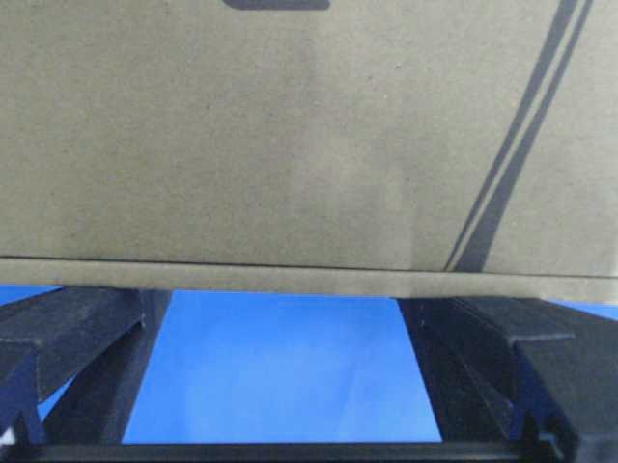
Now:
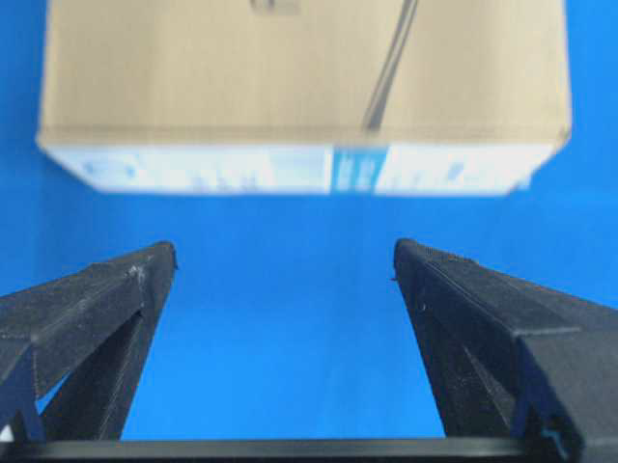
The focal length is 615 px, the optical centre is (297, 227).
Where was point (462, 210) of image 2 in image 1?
hidden
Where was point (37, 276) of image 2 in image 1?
hidden
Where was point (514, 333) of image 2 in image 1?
on the gripper
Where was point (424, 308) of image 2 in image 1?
on the gripper
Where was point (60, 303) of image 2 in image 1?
on the gripper
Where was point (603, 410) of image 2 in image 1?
on the gripper
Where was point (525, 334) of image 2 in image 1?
on the gripper
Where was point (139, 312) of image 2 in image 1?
on the gripper
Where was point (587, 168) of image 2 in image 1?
out of view
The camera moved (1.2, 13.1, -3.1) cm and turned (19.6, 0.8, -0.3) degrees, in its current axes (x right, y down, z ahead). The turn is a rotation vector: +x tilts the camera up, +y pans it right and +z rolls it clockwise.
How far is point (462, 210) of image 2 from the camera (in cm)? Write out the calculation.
Match in image 1: hidden, so can't triangulate
Depth: about 30.6 cm
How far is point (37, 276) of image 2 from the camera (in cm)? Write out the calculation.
Match in image 1: hidden, so can't triangulate
Depth: about 30.4 cm
